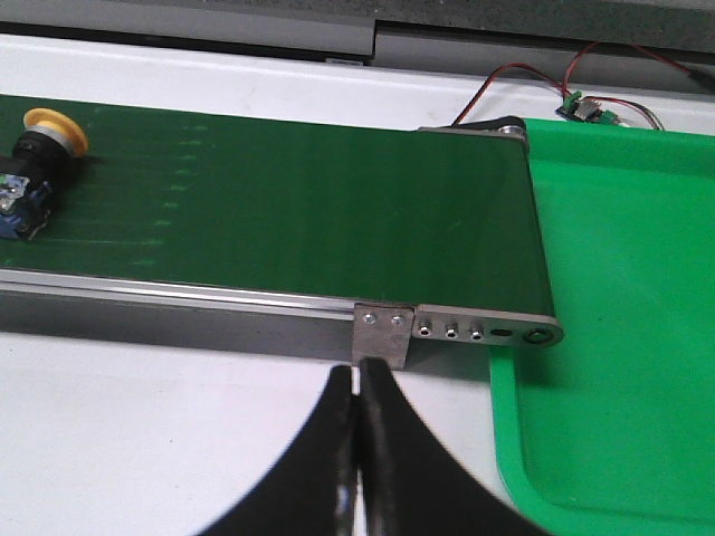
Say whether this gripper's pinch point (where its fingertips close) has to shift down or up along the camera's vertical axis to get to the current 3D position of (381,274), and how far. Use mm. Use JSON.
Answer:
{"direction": "up", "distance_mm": 21}

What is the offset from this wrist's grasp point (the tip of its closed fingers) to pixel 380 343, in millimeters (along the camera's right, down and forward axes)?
(13, 20, 204)

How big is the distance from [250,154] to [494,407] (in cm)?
21.7

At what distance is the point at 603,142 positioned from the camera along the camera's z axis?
453 mm

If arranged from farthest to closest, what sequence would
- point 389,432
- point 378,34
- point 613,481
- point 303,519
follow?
point 378,34 → point 613,481 → point 389,432 → point 303,519

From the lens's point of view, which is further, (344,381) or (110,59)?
(110,59)

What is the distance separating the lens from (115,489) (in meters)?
0.296

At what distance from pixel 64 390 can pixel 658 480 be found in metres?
0.344

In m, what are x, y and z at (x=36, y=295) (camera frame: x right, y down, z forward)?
(-0.178, 0.023, 0.312)

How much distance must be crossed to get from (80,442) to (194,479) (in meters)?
0.069

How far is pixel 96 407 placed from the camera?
0.324 metres

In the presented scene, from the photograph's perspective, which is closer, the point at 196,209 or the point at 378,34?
the point at 196,209

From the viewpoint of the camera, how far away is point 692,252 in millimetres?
413

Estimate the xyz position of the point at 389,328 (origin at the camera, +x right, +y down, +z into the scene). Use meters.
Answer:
(0.020, 0.041, 0.307)

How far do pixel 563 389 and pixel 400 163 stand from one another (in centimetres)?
17.5

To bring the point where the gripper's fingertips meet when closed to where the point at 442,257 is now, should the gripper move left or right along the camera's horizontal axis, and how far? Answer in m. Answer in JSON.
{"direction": "right", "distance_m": 0.049}

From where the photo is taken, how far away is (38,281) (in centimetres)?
30.2

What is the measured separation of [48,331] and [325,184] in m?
0.199

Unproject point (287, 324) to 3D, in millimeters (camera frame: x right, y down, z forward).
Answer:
(-39, 41, 326)

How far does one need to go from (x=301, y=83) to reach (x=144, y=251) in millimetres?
283

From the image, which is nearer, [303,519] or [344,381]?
[303,519]

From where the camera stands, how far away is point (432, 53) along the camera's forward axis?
539mm

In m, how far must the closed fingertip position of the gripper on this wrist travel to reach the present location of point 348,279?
0.190

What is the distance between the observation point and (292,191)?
1.129 feet

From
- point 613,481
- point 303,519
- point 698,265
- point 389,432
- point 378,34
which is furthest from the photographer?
point 378,34

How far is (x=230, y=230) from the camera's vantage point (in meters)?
0.323

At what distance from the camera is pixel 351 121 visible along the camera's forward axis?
1.638 feet
